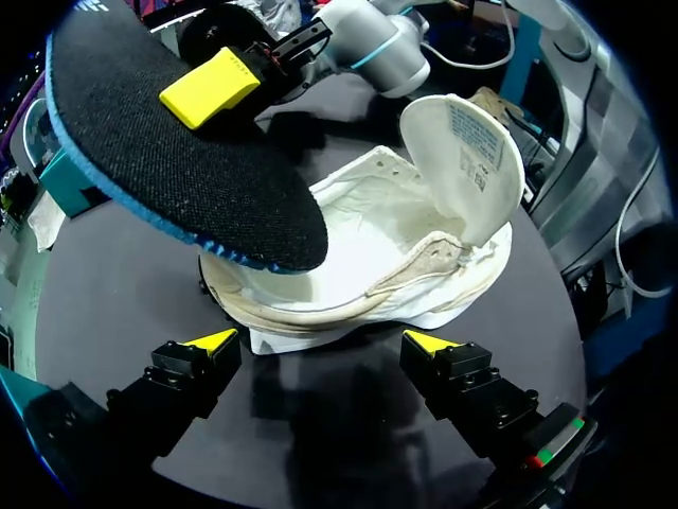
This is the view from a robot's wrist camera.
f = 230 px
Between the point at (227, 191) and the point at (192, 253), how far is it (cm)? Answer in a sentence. As the crow flies, the point at (192, 253) to the point at (227, 191) is 18.9 cm.
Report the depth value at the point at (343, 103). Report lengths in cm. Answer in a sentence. The point at (343, 103) is at a depth of 42.1 cm.
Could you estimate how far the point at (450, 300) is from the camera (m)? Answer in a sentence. The range from the camera to the point at (450, 300) is 0.151 m.
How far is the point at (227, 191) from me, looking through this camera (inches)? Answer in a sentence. From the viewpoint of this photo, the point at (227, 191) is 2.5 in away.
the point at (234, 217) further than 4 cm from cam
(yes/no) Yes.
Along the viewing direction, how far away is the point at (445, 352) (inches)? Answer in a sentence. In this image, the depth of the point at (445, 352) is roughly 2.9 in.
